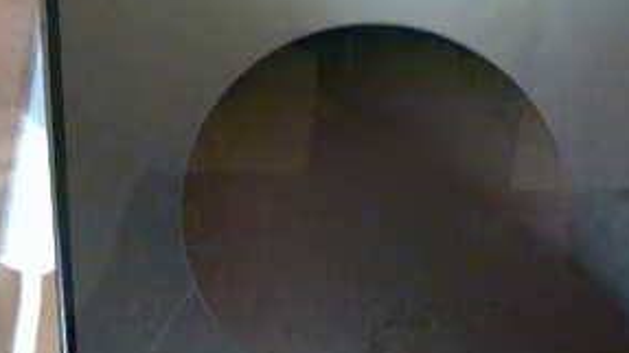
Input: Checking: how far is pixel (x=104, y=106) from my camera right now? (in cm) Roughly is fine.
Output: Estimated at 8 cm.
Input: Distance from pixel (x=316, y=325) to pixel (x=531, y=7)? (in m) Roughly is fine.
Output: Looks like 0.05 m.
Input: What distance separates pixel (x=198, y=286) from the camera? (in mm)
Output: Close to 89 mm.
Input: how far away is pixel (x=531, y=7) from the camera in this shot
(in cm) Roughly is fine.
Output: The camera is 8 cm from pixel (x=531, y=7).
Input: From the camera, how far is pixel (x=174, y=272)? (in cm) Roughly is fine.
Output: The depth is 9 cm.
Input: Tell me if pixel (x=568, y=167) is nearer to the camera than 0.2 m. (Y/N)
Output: Y
